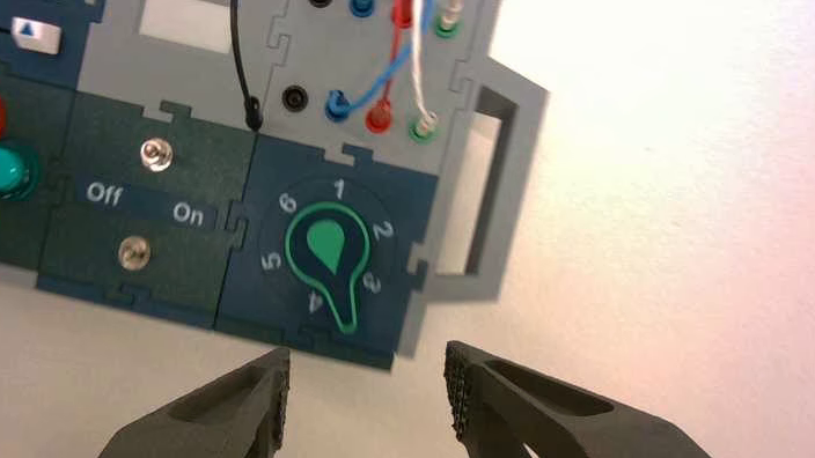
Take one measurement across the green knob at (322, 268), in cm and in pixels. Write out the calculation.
Actual span ≈ 3.6 cm
Endpoints: (292, 268), (365, 268)
Apparent span = 365 - 292 = 73 px
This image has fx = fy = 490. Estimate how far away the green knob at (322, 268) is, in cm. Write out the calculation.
Distance = focal length · actual span / apparent span = 490 · 3.6 / 73 = 24.2 cm
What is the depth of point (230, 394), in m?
0.10
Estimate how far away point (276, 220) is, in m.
0.26
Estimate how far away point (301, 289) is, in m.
0.27
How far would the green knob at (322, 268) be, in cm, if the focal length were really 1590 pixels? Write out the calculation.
Distance = focal length · actual span / apparent span = 1590 · 3.6 / 73 = 78.4 cm
